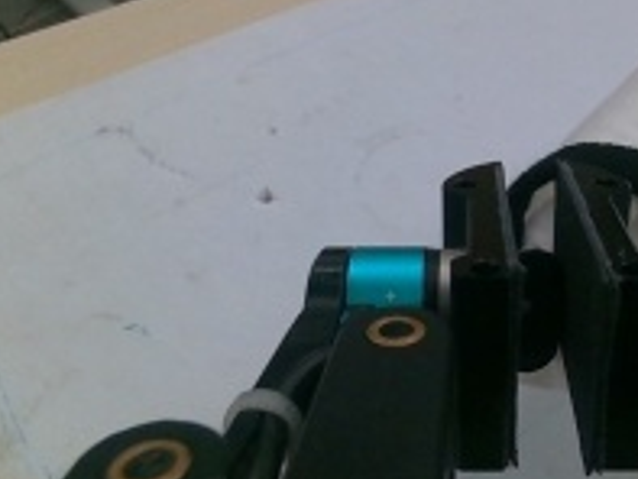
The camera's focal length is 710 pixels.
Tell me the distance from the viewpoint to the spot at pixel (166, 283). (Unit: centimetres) 22.2 cm
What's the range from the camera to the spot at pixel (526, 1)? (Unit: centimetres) 30.8 cm
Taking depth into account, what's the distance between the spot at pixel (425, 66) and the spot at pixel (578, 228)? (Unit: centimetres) 20.6 cm
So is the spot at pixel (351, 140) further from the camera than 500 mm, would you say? no
